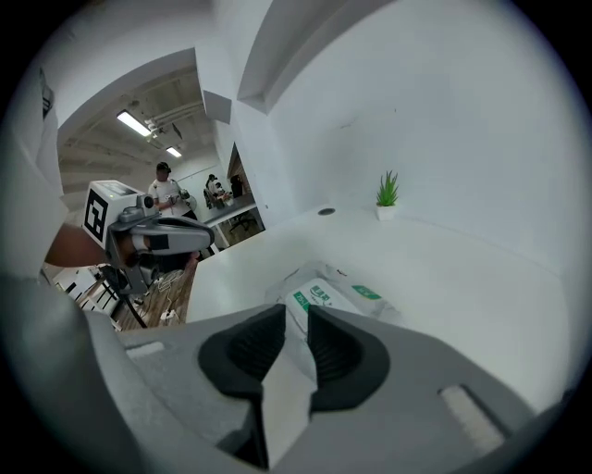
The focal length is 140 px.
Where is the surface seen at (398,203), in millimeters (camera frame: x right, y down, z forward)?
(296, -100, 349)

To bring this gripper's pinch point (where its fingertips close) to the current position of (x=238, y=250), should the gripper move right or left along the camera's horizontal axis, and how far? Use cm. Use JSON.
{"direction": "left", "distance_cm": 19.2}

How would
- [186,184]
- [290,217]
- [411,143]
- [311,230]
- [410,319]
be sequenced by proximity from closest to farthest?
[410,319]
[411,143]
[311,230]
[290,217]
[186,184]

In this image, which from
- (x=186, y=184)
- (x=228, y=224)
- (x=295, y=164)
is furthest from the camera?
(x=186, y=184)

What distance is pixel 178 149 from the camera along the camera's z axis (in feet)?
11.878

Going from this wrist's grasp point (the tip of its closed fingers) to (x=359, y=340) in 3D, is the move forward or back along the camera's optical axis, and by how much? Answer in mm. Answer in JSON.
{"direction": "back", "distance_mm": 50}

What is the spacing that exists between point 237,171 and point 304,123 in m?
2.926

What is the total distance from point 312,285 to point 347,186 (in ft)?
1.441

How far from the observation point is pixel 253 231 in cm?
281.8

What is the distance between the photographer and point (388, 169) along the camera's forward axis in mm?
329

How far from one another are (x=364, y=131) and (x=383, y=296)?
432 mm

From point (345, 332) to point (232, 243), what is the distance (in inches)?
113.34

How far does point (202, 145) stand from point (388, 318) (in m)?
6.980

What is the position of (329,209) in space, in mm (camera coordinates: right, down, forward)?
(132, -111, 544)

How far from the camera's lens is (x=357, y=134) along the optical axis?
354mm

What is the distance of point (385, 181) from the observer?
1.167 ft

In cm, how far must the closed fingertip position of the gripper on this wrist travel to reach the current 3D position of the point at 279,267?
21.6

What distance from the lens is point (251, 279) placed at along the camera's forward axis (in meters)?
0.307

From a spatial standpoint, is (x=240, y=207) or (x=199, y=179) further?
(x=199, y=179)

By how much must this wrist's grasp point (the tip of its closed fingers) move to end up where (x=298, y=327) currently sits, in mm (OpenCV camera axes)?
(9, 48, 34)

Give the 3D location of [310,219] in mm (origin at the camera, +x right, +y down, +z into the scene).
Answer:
(50, -65, 512)

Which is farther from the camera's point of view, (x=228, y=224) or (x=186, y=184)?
(x=186, y=184)

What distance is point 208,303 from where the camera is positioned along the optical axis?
265 millimetres

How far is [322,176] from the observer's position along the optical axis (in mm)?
597

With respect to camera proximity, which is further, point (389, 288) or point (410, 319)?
point (389, 288)

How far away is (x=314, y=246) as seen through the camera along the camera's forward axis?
353 mm

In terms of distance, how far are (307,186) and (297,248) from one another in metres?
0.491
